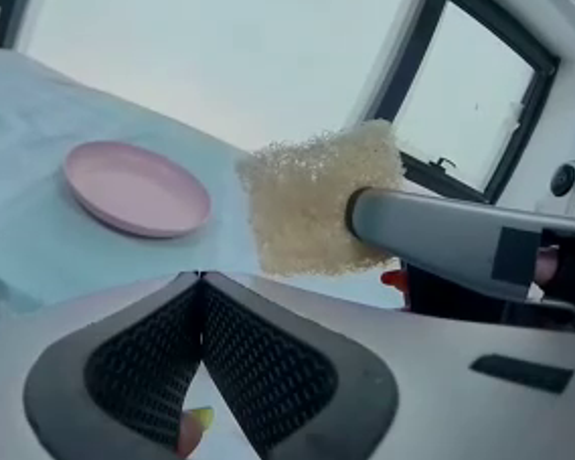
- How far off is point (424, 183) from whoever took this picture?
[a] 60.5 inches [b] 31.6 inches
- [a] 60.5 inches
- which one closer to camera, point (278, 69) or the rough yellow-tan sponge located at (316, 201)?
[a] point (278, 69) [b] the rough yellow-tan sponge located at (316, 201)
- [b] the rough yellow-tan sponge located at (316, 201)
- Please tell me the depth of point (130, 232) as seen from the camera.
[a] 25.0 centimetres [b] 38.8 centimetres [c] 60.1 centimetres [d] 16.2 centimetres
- [b] 38.8 centimetres
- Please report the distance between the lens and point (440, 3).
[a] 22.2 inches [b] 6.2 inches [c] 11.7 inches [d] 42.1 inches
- [d] 42.1 inches
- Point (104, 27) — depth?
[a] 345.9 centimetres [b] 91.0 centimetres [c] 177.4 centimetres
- [b] 91.0 centimetres
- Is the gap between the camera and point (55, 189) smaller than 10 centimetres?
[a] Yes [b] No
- [b] No
